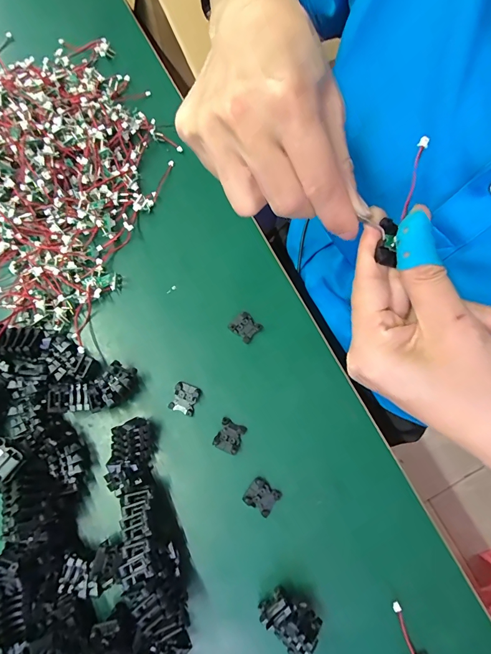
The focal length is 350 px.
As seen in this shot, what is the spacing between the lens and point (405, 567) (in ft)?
0.869

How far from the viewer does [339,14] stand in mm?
277

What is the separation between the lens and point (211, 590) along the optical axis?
25.9 cm

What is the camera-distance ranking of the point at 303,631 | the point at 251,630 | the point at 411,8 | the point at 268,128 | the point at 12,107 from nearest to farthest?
the point at 268,128
the point at 411,8
the point at 303,631
the point at 251,630
the point at 12,107

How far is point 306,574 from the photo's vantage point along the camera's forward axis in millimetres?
261

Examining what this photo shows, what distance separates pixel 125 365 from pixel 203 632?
0.205 meters

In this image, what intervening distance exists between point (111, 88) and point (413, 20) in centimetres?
30.4

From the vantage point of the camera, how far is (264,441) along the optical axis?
0.290 m

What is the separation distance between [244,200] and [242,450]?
7.72 inches

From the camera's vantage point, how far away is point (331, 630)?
0.257 m

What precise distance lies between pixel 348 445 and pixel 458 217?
7.19 inches

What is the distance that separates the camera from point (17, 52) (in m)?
0.417

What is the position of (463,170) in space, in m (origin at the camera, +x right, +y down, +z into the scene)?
(0.126, -0.090, 0.203)

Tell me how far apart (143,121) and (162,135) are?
0.029m

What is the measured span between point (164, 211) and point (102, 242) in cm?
6.7

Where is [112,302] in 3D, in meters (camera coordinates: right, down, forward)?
(-0.121, -0.022, 0.320)

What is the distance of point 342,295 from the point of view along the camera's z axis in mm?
375

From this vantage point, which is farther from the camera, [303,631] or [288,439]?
[288,439]

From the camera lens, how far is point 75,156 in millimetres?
338

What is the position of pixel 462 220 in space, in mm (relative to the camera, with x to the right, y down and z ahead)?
(128, -63, 208)

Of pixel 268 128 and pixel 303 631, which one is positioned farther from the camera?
pixel 303 631

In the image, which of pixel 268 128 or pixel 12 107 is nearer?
pixel 268 128

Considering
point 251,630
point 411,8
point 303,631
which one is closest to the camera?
point 411,8
